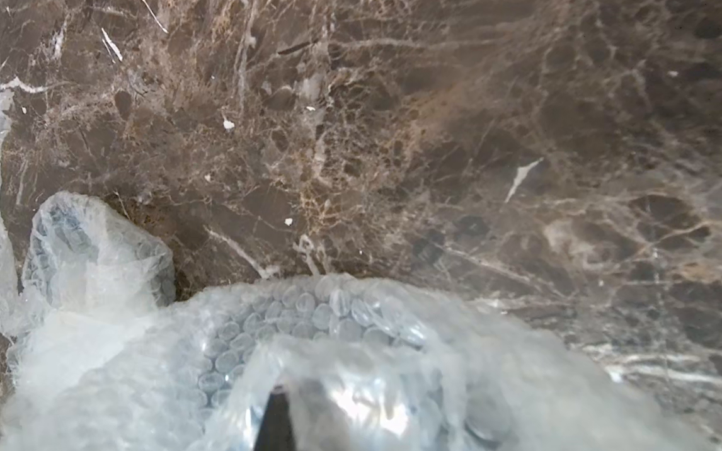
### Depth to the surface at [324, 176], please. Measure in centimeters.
19.0

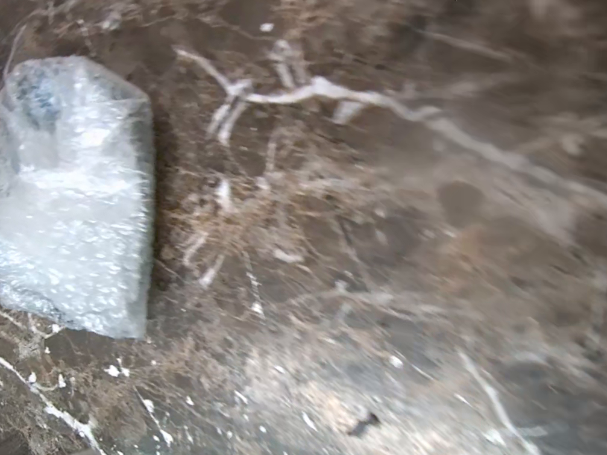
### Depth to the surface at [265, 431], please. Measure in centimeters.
21.4

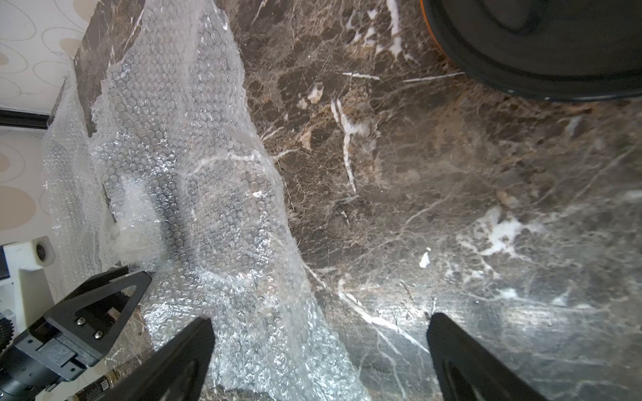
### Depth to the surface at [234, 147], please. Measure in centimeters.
24.4

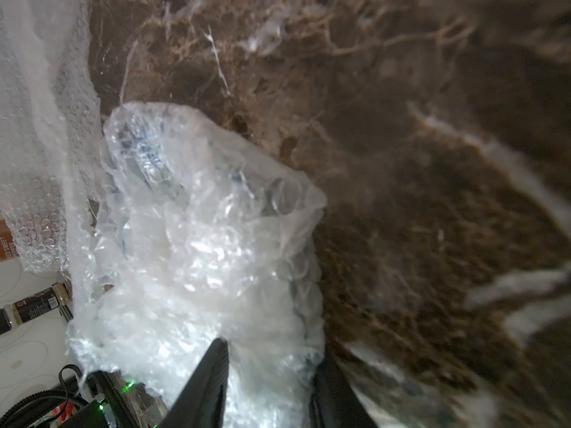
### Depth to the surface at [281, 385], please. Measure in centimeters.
7.9

